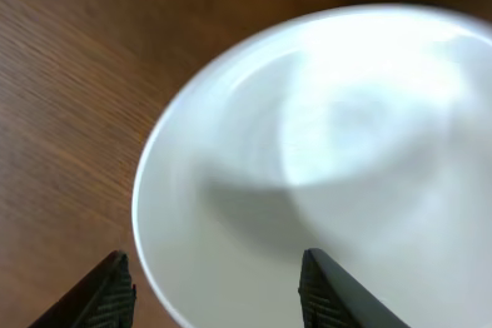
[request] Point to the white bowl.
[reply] 368,177
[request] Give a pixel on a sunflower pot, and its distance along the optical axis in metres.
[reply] This image doesn't seem to have a sunflower pot in it.
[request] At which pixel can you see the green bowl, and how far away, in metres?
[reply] I can't tell, because I don't see any green bowl.
